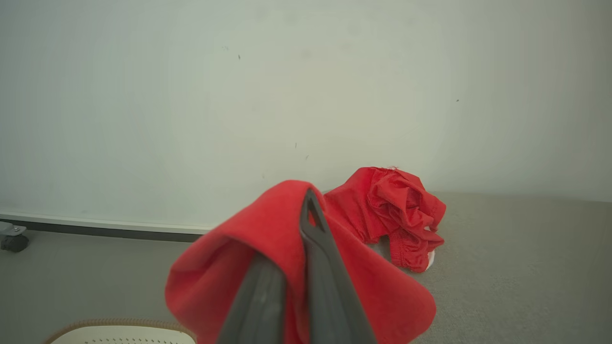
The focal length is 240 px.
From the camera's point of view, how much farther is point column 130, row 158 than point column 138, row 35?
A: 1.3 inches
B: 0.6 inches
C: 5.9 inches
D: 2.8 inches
C
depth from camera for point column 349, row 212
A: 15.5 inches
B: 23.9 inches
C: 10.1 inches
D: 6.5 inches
A
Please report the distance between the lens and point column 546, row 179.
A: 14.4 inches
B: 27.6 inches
B
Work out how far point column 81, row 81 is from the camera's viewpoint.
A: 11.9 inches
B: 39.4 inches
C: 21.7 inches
C
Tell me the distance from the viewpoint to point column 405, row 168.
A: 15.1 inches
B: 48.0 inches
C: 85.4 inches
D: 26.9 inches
D
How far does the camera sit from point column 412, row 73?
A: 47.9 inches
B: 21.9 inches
B
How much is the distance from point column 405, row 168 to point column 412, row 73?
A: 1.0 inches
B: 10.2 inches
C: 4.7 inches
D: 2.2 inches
B
